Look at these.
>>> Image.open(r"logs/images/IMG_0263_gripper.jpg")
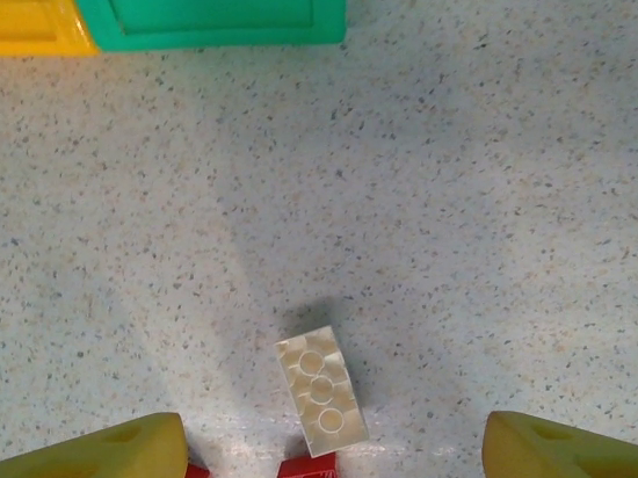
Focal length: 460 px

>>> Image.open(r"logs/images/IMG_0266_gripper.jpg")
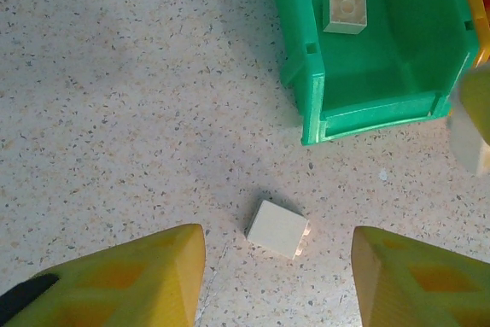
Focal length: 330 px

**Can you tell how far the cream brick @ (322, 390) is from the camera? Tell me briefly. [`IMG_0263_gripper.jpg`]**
23.6 centimetres, roughly.

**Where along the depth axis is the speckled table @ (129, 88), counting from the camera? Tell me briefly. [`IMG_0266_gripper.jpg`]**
It's 25.4 centimetres away.

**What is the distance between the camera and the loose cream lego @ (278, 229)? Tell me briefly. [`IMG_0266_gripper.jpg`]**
It's roughly 24.3 centimetres from the lens.

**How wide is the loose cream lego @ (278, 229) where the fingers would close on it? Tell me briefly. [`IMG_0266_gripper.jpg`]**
roughly 4.2 centimetres

